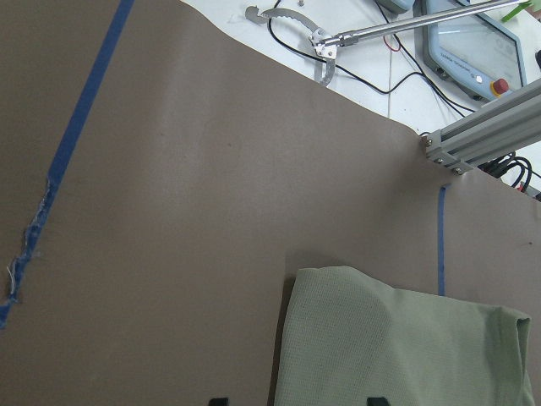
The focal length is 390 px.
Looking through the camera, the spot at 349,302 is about 0.353 m away.
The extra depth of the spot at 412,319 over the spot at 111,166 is 0.106 m.
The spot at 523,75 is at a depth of 0.862 m.
